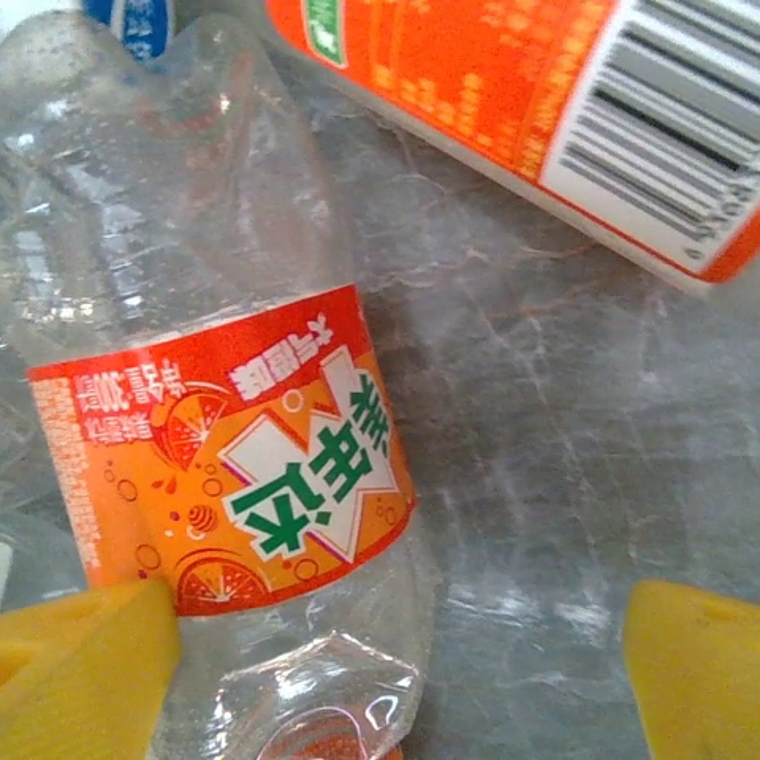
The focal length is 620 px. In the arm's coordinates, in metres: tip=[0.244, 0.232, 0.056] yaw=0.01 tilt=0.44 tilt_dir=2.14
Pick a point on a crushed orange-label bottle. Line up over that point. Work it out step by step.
Crushed orange-label bottle: at (224, 475)
Spot straight below the gripper: (414, 578)
Gap right in the picture ≈ -0.022 m
Gap up in the picture ≈ 0.021 m
Picture right, in the arm's axes = (cos(yaw), sin(yaw)) = (cos(0.01), sin(0.01)) = (1.000, 0.010)
Picture up, in the arm's axes = (-sin(yaw), cos(yaw)) = (-0.010, 1.000)
Move = gap right × picture right + gap up × picture up = -0.022 × (1.000, 0.010) + 0.021 × (-0.010, 1.000) = (-0.022, 0.021) m
Goal = tip + move = (0.244, 0.232) + (-0.022, 0.021) = (0.222, 0.253) m
Distance to move = √((-0.022)² + 0.021²) = 0.030 m
Lined up to begin with (within 0.02 m)? 0.030 ≥ 0.02, so no
